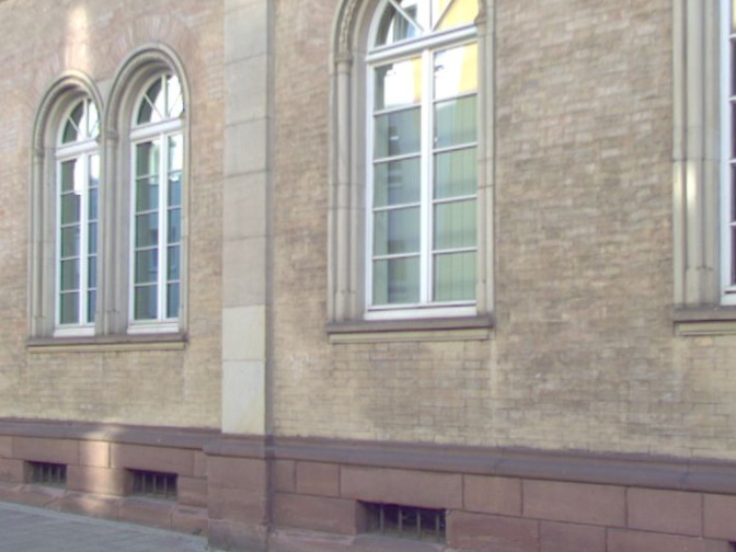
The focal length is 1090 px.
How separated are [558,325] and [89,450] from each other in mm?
5694

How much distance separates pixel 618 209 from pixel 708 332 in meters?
0.95

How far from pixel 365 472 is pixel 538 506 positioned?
57.4 inches

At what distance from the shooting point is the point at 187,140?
1020 centimetres

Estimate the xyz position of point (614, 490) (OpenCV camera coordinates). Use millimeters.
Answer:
(1496, 1264, 6623)

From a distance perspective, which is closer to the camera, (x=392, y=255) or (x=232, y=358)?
(x=392, y=255)

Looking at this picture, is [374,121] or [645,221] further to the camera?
[374,121]

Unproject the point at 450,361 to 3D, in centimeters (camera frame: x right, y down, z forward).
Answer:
(57, 59, 762)

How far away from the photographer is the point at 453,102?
8.55 m

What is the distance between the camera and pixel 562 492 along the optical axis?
684 cm

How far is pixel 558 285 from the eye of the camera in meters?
7.10

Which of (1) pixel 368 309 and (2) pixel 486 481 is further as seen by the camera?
(1) pixel 368 309

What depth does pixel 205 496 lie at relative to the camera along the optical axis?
9581mm

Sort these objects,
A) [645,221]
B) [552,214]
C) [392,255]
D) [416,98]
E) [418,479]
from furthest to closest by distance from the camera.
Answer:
[416,98] > [392,255] > [418,479] > [552,214] > [645,221]

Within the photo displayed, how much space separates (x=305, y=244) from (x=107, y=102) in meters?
3.57

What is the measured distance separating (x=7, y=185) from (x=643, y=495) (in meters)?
8.50

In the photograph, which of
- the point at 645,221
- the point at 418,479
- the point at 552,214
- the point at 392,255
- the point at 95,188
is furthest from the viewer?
the point at 95,188

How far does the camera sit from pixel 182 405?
10.1 metres

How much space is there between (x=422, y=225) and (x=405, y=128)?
1.17 m

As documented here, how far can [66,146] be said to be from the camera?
39.3 ft

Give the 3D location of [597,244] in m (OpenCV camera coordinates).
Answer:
(1.43, -0.18, 6.91)

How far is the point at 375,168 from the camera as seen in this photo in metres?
8.56

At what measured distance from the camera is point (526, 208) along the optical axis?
730 cm
